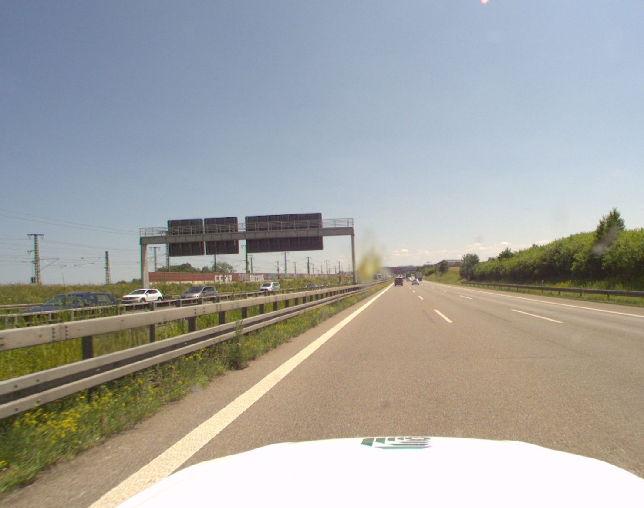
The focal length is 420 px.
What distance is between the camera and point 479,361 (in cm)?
738

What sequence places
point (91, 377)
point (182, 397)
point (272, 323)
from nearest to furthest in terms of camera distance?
point (91, 377)
point (182, 397)
point (272, 323)

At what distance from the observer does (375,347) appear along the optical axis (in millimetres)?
9536

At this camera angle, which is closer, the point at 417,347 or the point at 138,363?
the point at 138,363

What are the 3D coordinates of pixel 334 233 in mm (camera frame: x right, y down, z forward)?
(1676, -2228, 48563)

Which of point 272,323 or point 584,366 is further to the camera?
point 272,323

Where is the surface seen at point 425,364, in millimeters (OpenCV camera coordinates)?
(1908, 1986, 7388)

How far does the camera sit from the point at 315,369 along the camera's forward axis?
7.35 metres

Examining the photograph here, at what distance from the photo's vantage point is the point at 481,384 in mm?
5741

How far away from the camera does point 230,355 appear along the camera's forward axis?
24.9 ft

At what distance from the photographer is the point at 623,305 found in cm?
2006

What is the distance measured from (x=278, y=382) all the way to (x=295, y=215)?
147 ft

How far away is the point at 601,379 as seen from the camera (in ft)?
18.5

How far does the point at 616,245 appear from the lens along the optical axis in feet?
124

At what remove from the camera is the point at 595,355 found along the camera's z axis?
24.3ft

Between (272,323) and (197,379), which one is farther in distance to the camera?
(272,323)

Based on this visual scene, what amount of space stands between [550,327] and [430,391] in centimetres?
857

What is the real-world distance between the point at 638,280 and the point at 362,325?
35652mm

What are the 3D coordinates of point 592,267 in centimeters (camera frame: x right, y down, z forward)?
(2932, 139, 4165)

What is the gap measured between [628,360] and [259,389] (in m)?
6.51

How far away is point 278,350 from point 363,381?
3672 mm

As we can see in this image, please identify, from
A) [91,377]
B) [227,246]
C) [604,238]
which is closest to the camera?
[91,377]

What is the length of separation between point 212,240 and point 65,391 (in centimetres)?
4746
